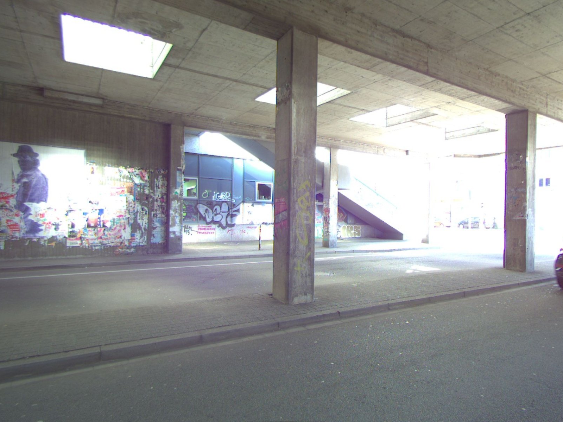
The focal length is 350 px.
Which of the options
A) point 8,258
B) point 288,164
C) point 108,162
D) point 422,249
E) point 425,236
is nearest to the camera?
point 288,164

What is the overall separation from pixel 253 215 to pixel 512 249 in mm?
11786

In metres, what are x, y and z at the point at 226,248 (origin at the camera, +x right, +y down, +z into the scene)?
(-2.15, 1.42, 13.57)

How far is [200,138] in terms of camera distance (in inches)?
650

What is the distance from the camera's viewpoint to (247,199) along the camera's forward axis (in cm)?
1786

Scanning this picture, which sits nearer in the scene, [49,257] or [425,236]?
[49,257]

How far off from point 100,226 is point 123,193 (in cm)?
125

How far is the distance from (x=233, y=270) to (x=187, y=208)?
27.0ft

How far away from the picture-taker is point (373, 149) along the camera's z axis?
1736 cm

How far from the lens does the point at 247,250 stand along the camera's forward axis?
1342 cm

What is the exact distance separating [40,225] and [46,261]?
4.76ft

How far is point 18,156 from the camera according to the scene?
33.9ft

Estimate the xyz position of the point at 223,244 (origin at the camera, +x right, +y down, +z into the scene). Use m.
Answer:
(-2.49, 1.40, 14.94)

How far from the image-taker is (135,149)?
39.1 feet

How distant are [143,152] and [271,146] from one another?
8041mm

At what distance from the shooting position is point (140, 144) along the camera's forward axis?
12034 mm

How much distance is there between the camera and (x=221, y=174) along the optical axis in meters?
17.1

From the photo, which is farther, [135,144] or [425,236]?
[425,236]

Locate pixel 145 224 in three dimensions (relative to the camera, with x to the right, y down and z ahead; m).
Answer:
(-4.70, 0.45, 12.12)

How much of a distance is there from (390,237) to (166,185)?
1375 centimetres

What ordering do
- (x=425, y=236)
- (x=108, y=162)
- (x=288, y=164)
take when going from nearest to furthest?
(x=288, y=164) < (x=108, y=162) < (x=425, y=236)

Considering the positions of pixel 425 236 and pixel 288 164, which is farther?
pixel 425 236

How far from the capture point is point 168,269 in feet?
29.4
